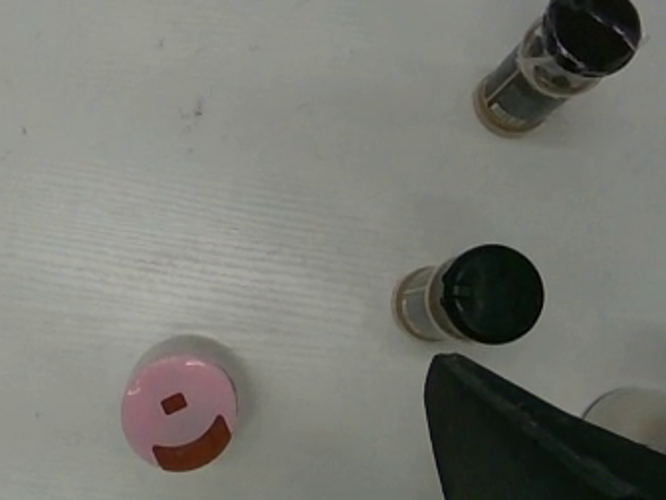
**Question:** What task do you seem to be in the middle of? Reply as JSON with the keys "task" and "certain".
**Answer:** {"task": "probably picking up or moving one of the small containers on the table", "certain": false}

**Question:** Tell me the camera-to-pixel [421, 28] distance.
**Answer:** It's roughly 44.2 centimeters from the lens.

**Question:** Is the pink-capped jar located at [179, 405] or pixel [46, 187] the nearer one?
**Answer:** It looks like the pink-capped jar located at [179, 405] is nearer.

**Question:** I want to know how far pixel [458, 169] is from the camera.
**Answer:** Around 43.6 centimeters.

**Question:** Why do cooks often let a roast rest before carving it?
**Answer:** So it keeps more of its juices

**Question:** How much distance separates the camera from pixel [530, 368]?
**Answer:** Close to 42.9 centimeters.

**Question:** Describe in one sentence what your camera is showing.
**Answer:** Looking down at a pale tabletop, I see two small bottles with dark caps, a container with a pink top, part of another round pale object at the right edge, and a dark gripper part at the bottom right.

